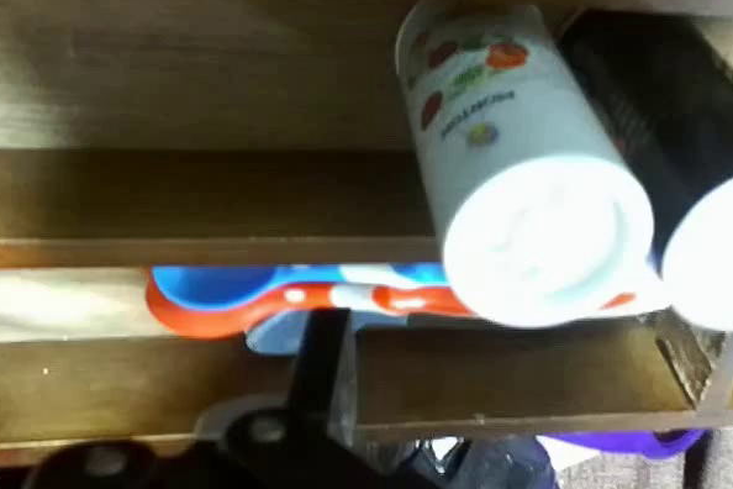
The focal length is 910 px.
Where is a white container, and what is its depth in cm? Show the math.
Position in the image: (532, 187)
Edge pixels: (424, 178), (606, 134)
Size in the image = √((606 - 424)² + (178 - 134)²) = 187 px
Actual size ≈ 3.7 cm
Distance from the camera = focal length × actual size / size in the image = 910 × 3.7 / 187 = 18.0 cm
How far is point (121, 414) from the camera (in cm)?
27.1
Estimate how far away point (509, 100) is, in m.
0.18
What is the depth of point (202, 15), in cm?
22.4
